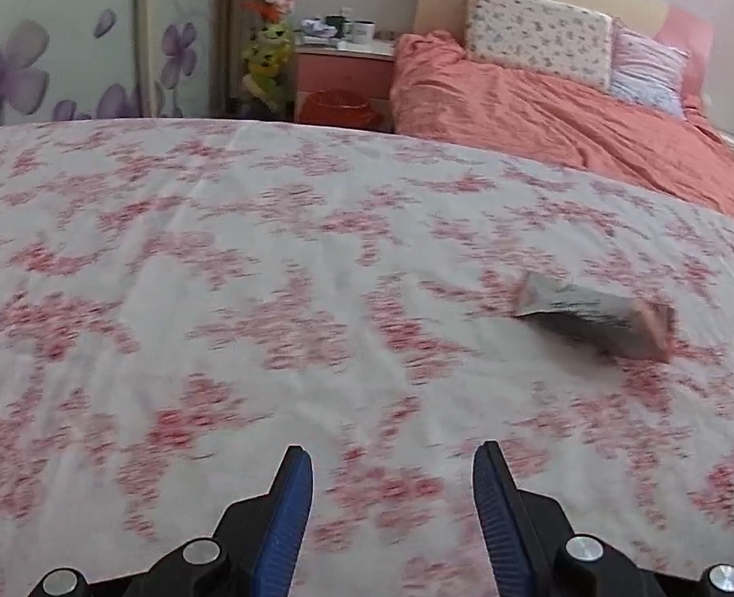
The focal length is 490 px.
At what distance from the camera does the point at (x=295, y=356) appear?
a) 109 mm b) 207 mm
b
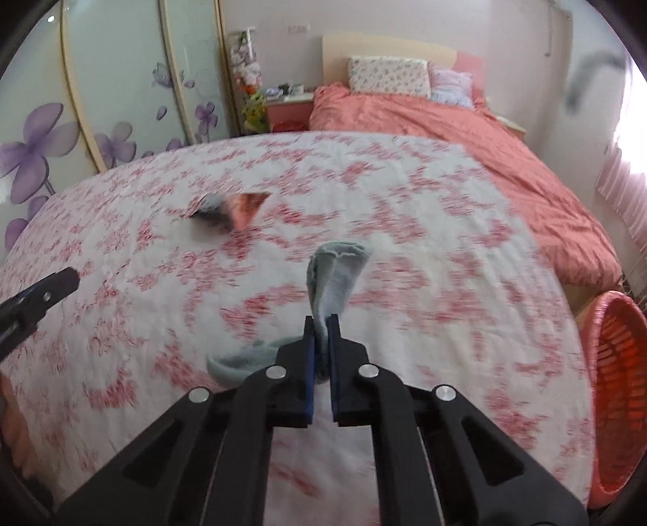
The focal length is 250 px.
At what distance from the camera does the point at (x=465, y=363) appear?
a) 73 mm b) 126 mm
b
